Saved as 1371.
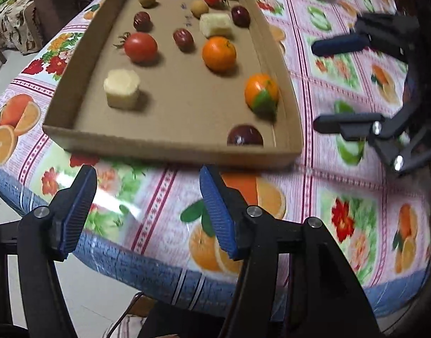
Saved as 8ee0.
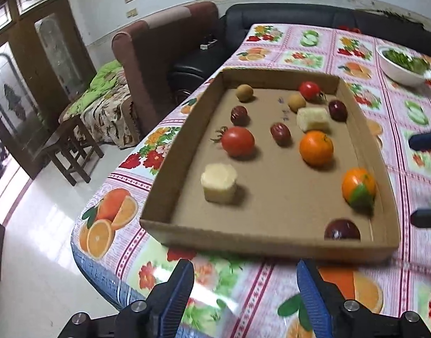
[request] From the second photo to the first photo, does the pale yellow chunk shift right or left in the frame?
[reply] left
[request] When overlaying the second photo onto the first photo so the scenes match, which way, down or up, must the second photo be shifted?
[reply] up
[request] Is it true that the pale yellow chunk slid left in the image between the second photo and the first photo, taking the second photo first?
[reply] yes
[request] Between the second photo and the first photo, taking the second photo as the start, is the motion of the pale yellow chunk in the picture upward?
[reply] yes
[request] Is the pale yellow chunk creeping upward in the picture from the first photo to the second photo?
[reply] no
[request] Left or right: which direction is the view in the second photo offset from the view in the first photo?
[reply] left
